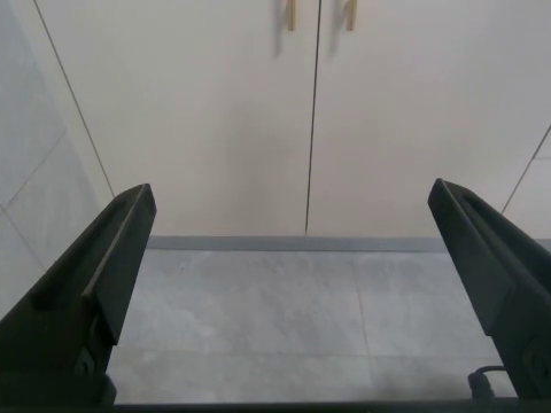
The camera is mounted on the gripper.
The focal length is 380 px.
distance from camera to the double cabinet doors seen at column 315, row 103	635 millimetres
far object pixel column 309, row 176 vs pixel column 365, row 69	pixel column 309, row 176
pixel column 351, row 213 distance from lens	831 millimetres
